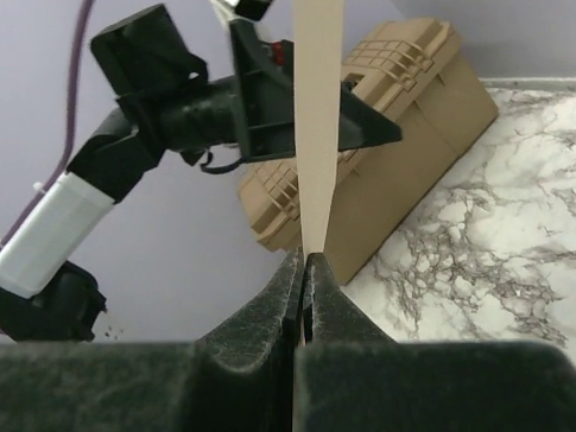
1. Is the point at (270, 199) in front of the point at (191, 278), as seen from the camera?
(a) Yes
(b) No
(a)
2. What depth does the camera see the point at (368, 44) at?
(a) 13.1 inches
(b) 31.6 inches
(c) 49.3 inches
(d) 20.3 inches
(b)
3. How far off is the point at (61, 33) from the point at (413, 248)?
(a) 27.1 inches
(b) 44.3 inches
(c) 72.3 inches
(a)
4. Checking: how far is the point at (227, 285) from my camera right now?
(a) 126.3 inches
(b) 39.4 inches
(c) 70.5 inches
(b)
